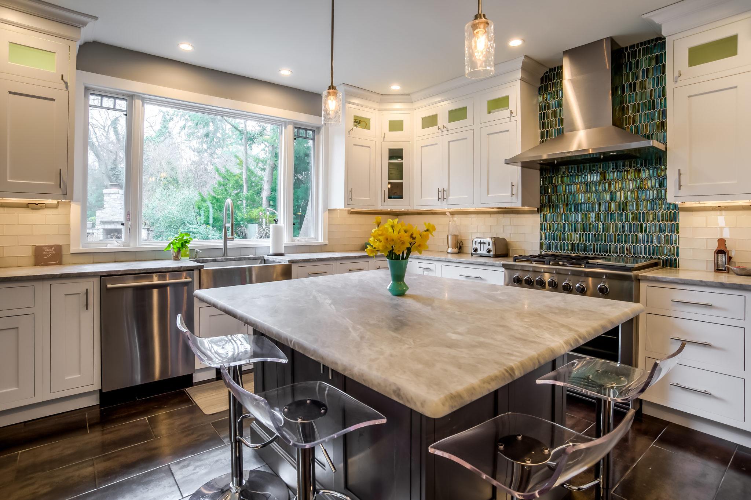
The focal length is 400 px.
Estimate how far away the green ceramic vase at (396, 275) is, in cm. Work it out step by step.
Edge pixels: (397, 259), (398, 296)
Physical size ≈ 17.6 cm
Apparent size = √((398 − 397)² + (296 − 259)²) = 37 px
Depth = focal length × physical size / apparent size = 400 × 17.6 / 37 = 190.3 cm
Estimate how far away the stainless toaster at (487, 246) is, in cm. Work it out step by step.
Edge pixels: (471, 247), (507, 247)
Physical size ≈ 35.3 cm
Apparent size = 507 − 471 = 36 px
Depth = focal length × physical size / apparent size = 400 × 35.3 / 36 = 392.2 cm
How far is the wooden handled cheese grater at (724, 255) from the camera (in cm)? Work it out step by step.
Edge pixels: (723, 238), (721, 272)
Physical size ≈ 23.3 cm
Apparent size = √((723 − 721)² + (272 − 238)²) = 34 px
Depth = focal length × physical size / apparent size = 400 × 23.3 / 34 = 274.1 cm
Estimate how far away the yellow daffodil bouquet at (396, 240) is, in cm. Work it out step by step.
Edge pixels: (368, 240), (428, 247)
Physical size ≈ 27.8 cm
Apparent size = √((428 − 368)² + (247 − 240)²) = 60 px
Depth = focal length × physical size / apparent size = 400 × 27.8 / 60 = 185.3 cm
